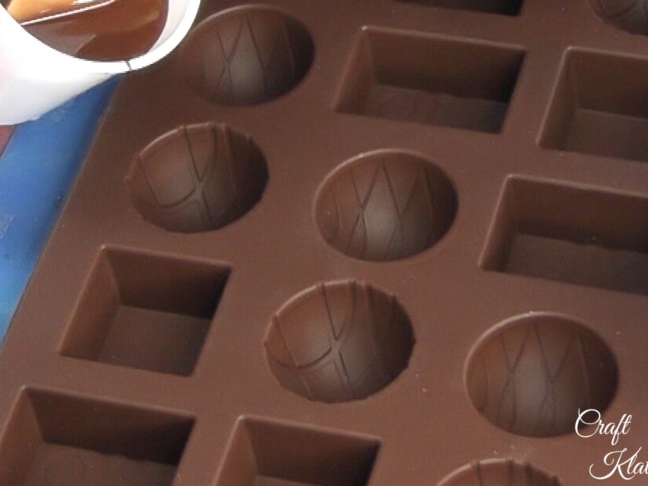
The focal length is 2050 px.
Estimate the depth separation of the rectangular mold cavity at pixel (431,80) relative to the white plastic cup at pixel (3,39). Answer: 66 mm
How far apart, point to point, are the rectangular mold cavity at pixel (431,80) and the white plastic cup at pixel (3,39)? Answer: 111 mm
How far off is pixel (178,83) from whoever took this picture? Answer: 461 mm
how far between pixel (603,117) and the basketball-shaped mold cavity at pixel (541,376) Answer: 73 mm
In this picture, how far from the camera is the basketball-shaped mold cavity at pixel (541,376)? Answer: 415 mm
